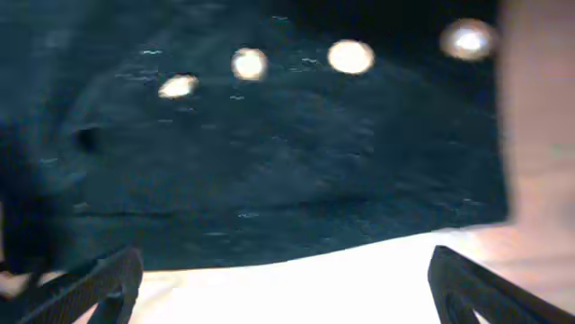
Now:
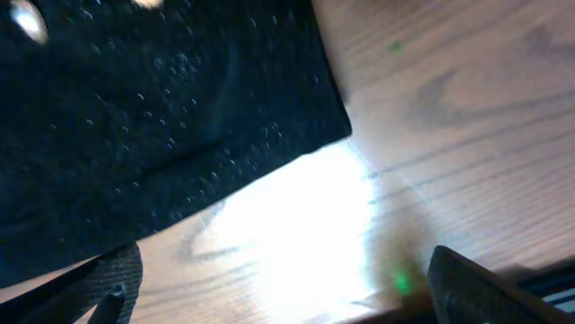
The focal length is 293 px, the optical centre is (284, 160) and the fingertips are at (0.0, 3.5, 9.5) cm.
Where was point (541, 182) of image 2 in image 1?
out of view
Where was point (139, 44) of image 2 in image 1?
[325, 97]
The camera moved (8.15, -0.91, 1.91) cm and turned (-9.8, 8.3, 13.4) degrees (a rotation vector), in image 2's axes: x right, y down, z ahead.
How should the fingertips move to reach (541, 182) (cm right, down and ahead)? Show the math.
In image 1: out of view, so can't triangulate
Depth by eye ≈ 22.0 cm
Right of the camera ≈ 19.6 cm
Down from the camera ≈ 1.6 cm
From the fingertips = (right, down, depth) - fingertips = (19.6, 1.6, 22.0) - (0.0, 3.5, 9.5) = (19.6, -1.9, 12.5) cm
Would closing now pinch that exact spot? no
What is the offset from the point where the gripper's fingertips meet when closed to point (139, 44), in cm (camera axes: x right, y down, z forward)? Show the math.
In image 1: (325, 97)
Lens distortion: small
Corrected for the turn = (325, 97) rotated by (9.8, -8.3, -13.4) degrees = (261, 40)
Shift in x = 261 - 139 = 122 px
Pixels from centre = 261 - 284 = -23 px
Depth = (focal length × move right - pixels from centre × move ahead) / shift = (293 × 8.15 - (-23) × 1.91) / 122 = (2387.95 - (-43.93)) / 122 = 2431.88 / 122 = 19.9 cm
Right of the camera ≈ -10.0 cm
Down from the camera ≈ -8.0 cm
From the fingertips = (right, down, depth) - fingertips = (-10.0, -8.0, 19.9) - (0.0, 3.5, 9.5) = (-10.0, -11.5, 10.4) cm
Would closing now pinch that exact spot? no
